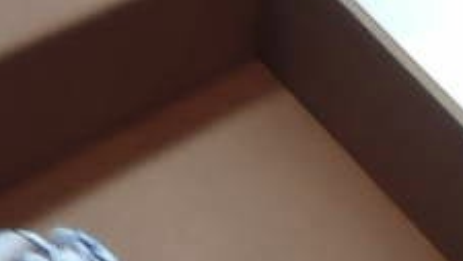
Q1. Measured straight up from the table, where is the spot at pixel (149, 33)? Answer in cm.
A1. 4.2

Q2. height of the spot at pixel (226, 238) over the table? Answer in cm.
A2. 0.0

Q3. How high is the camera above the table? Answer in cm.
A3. 28.4

